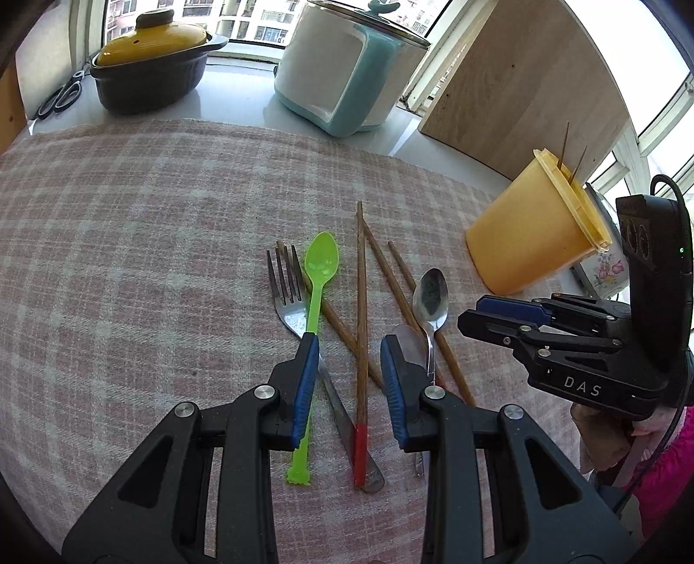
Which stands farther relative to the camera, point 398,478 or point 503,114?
point 503,114

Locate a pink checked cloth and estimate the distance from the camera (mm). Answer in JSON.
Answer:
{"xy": [130, 239], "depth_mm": 146}

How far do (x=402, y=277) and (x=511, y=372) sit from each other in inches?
6.30

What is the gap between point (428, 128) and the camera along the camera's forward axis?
39.5 centimetres

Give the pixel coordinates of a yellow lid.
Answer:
(153,42)

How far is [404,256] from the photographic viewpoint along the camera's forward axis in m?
0.239

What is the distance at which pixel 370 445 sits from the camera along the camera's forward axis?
150mm

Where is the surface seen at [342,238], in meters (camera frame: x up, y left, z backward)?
(0.029, 0.005, -0.220)

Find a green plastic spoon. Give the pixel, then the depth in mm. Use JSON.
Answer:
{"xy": [321, 265], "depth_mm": 190}

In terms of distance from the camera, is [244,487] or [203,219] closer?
[244,487]

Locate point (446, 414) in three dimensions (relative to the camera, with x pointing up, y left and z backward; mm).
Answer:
(-39, -27, -64)

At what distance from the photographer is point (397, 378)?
8.3 centimetres

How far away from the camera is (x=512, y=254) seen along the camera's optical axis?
0.230 m

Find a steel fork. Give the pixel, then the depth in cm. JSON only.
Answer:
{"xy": [284, 282], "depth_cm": 18.1}

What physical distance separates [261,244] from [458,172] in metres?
0.339

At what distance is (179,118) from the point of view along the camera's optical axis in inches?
8.50

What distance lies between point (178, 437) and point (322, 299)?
13.9 centimetres

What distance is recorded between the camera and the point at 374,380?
175 millimetres

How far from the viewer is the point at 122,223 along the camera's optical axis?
147mm

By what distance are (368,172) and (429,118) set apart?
8.40 inches

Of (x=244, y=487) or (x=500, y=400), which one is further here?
(x=500, y=400)
